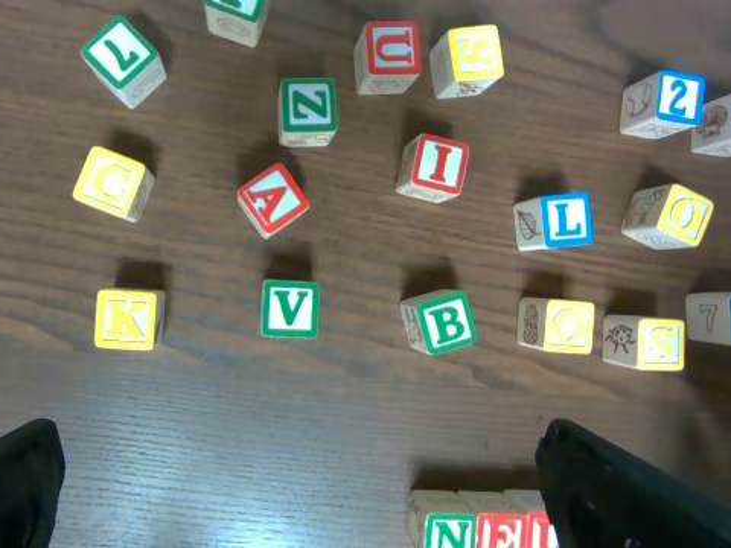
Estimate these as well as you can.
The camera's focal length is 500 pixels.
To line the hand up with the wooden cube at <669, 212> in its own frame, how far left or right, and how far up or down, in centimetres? Shift 22.1 centimetres right and 2.2 centimetres down.
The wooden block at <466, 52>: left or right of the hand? Pretty sure it's right.
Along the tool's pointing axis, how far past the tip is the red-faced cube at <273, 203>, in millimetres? Roughly 183 millimetres ahead of the tips.
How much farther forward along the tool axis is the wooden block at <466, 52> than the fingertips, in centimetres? The wooden block at <466, 52>: 23.2 centimetres.
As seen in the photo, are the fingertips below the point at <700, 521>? No.
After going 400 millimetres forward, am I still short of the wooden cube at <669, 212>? no
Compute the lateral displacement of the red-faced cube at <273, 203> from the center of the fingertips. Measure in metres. 0.011 metres left or so.
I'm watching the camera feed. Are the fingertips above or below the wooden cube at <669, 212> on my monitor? In the image, the fingertips are below the wooden cube at <669, 212>.
